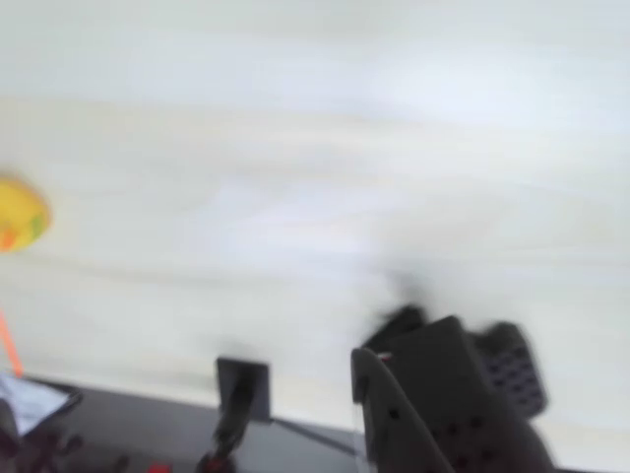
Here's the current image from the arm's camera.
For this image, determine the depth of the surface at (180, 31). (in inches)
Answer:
9.2 in
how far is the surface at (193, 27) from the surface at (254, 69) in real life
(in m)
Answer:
0.050 m
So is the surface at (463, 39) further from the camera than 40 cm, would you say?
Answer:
No
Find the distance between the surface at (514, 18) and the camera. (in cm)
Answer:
20.1 cm
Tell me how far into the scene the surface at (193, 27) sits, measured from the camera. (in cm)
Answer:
23.1 cm
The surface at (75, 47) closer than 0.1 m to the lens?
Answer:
No
